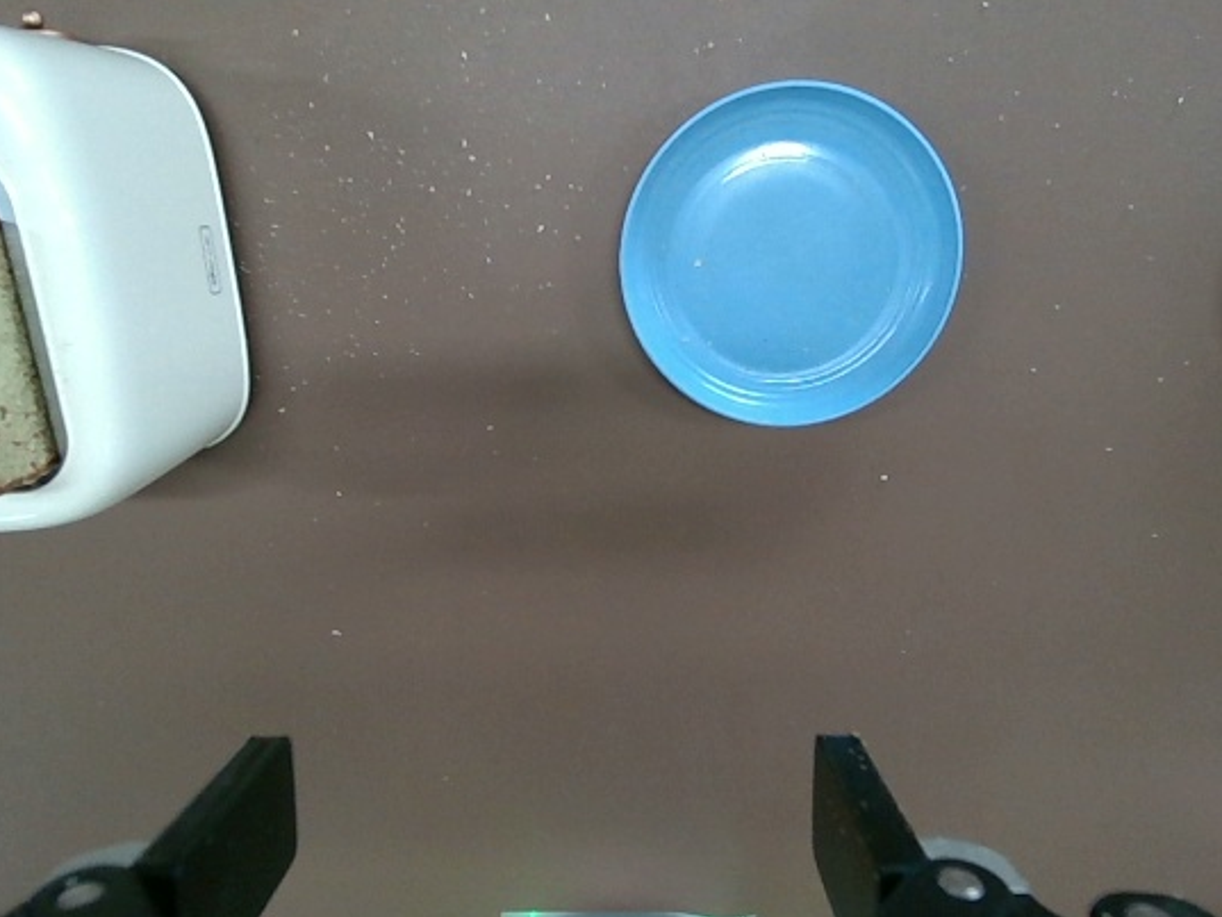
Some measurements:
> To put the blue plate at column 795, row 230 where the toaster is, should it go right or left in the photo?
left
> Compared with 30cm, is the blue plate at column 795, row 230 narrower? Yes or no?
yes
